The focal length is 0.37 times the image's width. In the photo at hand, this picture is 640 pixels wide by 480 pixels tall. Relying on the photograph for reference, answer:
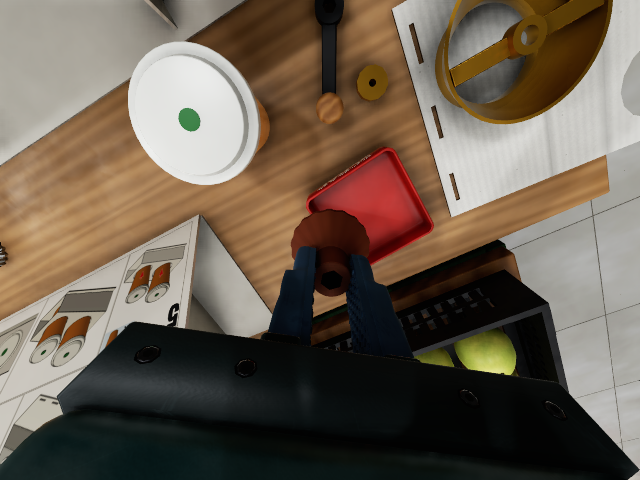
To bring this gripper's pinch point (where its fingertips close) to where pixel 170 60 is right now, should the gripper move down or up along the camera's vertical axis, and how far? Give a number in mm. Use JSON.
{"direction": "up", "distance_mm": 123}

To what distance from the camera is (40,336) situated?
1.011 ft

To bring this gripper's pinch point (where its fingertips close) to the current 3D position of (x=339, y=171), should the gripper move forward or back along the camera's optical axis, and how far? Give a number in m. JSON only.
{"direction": "forward", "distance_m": 0.139}

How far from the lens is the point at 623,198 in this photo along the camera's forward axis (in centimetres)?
107.7

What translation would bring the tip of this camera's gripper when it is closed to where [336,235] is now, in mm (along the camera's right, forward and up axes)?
(4, 1, 18)

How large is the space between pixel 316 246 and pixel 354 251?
0.079 feet

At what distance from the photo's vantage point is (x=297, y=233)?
165 millimetres

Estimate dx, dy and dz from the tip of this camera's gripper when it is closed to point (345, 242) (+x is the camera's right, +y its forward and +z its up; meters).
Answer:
(0.009, 0.001, 0.014)

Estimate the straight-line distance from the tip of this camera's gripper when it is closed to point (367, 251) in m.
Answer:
0.03

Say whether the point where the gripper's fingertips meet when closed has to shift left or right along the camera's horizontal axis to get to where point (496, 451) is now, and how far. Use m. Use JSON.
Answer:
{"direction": "right", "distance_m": 0.027}

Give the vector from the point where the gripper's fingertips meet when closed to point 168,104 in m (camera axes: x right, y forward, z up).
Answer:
(-0.103, 0.010, 0.102)

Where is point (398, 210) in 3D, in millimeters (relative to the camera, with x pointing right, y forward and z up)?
(94, 304, 35)

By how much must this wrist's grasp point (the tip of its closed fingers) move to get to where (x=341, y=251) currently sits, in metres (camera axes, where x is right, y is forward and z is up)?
(0.006, -0.005, 0.008)

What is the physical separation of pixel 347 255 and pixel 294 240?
0.126 feet

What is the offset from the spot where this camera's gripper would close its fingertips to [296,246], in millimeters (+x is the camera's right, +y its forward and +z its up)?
(-22, 14, 11)

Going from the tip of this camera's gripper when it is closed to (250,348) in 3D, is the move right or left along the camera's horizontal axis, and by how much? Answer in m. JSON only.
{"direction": "left", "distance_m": 0.023}

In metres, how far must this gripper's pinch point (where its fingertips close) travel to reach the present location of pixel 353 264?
0.02

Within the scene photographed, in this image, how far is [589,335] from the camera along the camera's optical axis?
1.37m

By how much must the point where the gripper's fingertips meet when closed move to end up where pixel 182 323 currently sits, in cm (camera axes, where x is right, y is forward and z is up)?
(-12.8, 7.1, -5.8)

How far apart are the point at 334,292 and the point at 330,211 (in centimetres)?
5.2
